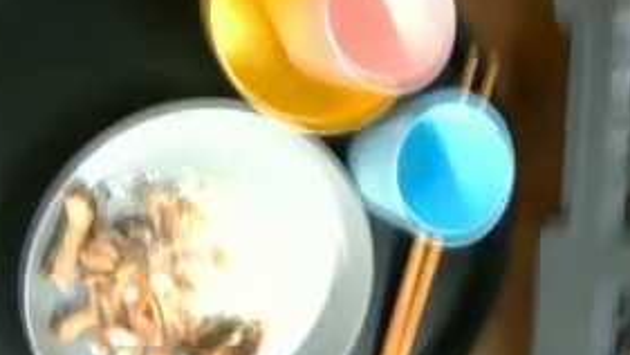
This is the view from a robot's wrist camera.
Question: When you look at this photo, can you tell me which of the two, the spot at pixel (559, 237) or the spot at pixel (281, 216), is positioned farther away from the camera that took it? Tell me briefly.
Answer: The more distant is the spot at pixel (559, 237).

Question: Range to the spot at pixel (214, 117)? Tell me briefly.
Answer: 40.3 cm, roughly.

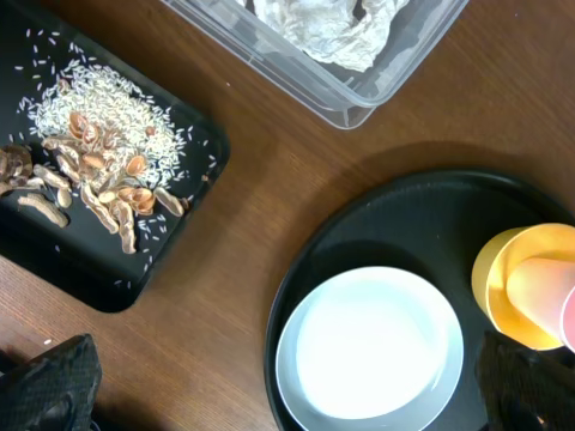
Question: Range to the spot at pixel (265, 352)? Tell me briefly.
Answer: 36.7 cm, roughly.

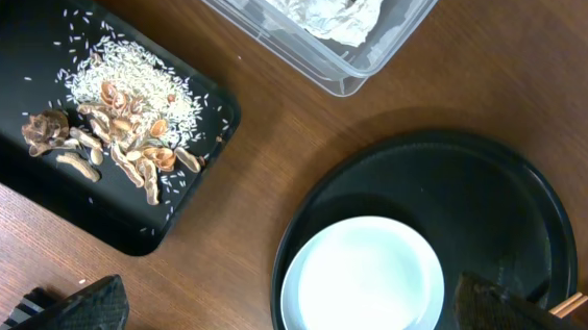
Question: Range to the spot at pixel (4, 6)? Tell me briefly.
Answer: 32.7 cm, roughly.

